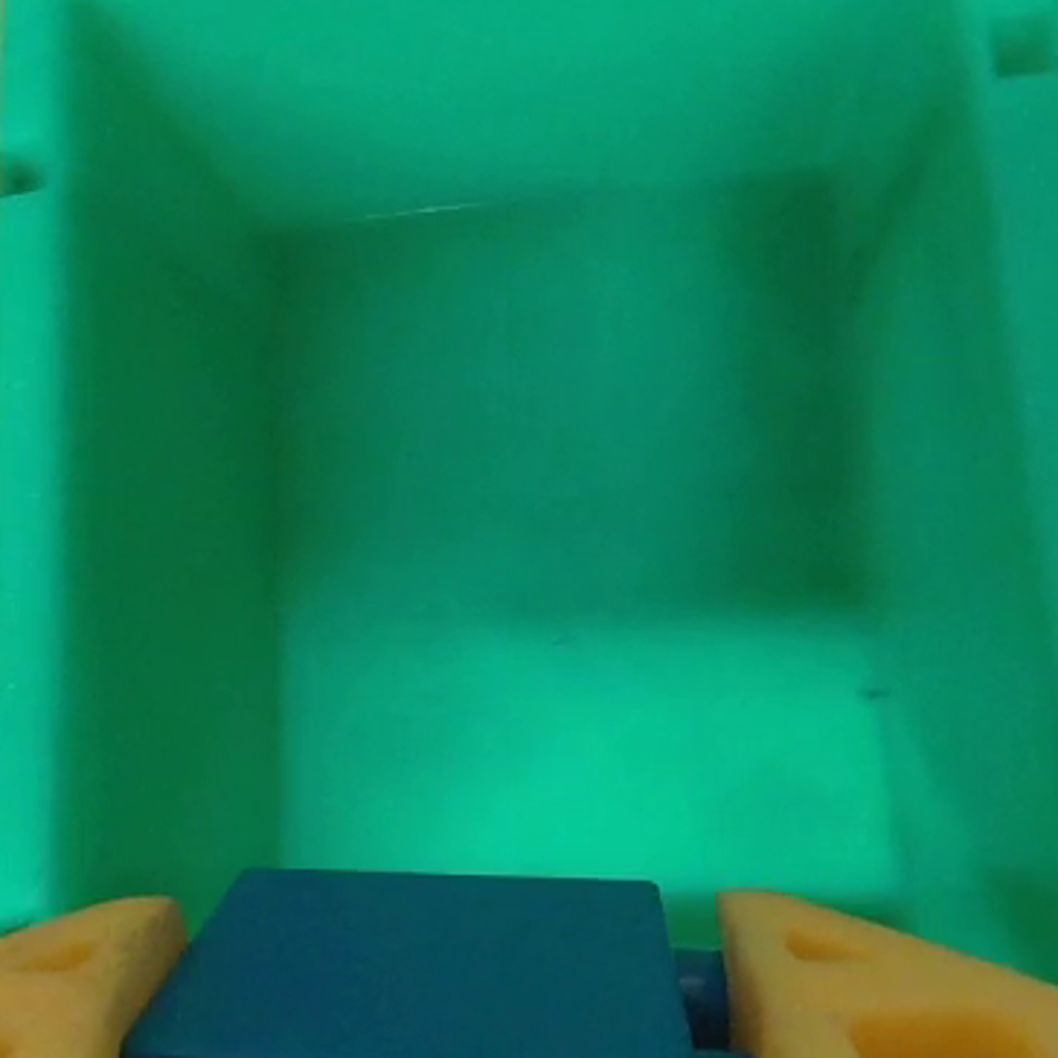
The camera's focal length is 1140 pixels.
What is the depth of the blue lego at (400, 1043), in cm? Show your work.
Actual size: about 3.5 cm
Edge pixels: (126, 1043), (690, 1043)
Size in the image = 690 - 126 = 564 px
Distance = focal length * actual size / size in the image = 1140 * 3.5 / 564 = 7.1 cm
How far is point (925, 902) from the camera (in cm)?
15.9
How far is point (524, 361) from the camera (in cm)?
19.6
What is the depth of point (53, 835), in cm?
12.1
